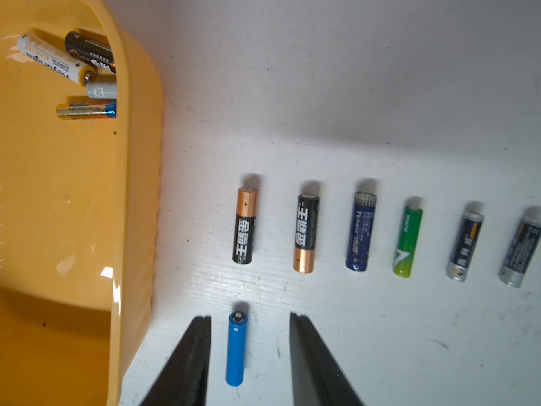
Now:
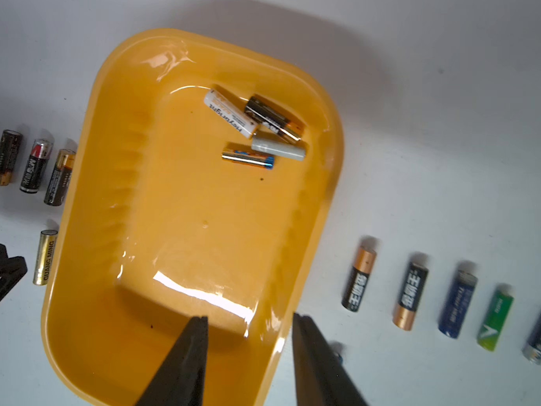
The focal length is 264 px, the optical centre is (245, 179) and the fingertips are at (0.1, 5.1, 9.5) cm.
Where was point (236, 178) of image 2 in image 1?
[89, 137]
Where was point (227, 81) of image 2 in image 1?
[47, 19]
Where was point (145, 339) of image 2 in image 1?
[37, 340]
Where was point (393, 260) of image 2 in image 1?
[283, 196]
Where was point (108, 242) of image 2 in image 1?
out of view
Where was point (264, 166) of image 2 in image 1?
[107, 116]
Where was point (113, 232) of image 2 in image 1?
out of view
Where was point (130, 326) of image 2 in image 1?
[20, 328]
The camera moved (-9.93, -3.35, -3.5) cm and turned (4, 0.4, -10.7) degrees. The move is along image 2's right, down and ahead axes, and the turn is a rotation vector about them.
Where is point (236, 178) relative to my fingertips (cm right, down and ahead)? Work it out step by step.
Same point in image 1: (89, 137)
Lens distortion: small
Corrected for the turn = (89, 137) rotated by (-4, -0.4, 10.7) degrees = (97, 127)
Shift in x = 97 - 236 = -139 px
Pixels from centre = 97 - 245 = -148 px
Depth = (focal length * move right - pixels from centre * move ahead) / shift = (264 * (-9.93) - (-148) * (-3.5)) / (-139) = (-2621.52 - 518) / (-139) = -3139.52 / (-139) = 22.6 cm
Right of the camera = (x - centre x) * depth / focal length = (236 - 245) * 22.6 / 264 = -0.8 cm
Down from the camera = (y - centre y) * depth / focal length = (178 - 179) * 22.6 / 264 = -0.1 cm
Offset = (right, down, depth) - fingertips = (-0.8, -0.1, 22.6) - (0.1, 5.1, 9.5) = (-0.9, -5.2, 13.1) cm
Between the fingers? no
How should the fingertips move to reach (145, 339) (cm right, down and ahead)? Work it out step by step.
Same point in image 1: (37, 340)
Lens distortion: small
Corrected for the turn = (37, 340) rotated by (-4, -0.4, 10.7) degrees = (-4, 323)
Shift in x = -4 - 145 = -149 px
Pixels from centre = -4 - 245 = -249 px
Depth = (focal length * move right - pixels from centre * move ahead) / shift = (264 * (-9.93) - (-249) * (-3.5)) / (-149) = (-2621.52 - 871.5) / (-149) = -3493.02 / (-149) = 23.4 cm
Right of the camera ≈ -8.9 cm
Down from the camera ≈ 13.3 cm
Offset = (right, down, depth) - fingertips = (-8.9, 13.3, 23.4) - (0.1, 5.1, 9.5) = (-9.0, 8.2, 13.9) cm
Between the fingers? no
